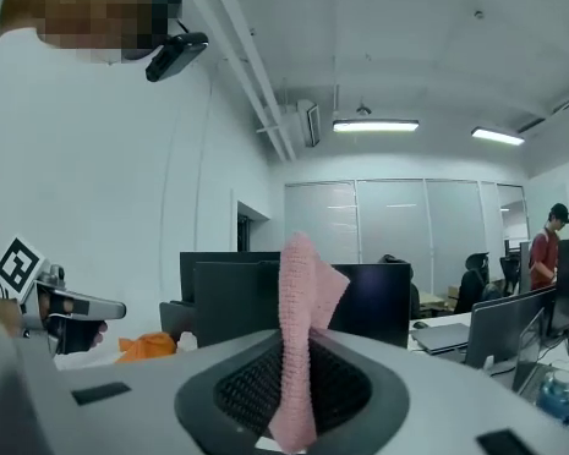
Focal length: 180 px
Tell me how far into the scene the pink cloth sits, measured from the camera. Approximately 0.09 meters
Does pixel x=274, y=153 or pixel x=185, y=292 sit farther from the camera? Pixel x=274, y=153
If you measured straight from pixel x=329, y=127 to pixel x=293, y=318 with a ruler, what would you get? Approximately 3.51 meters
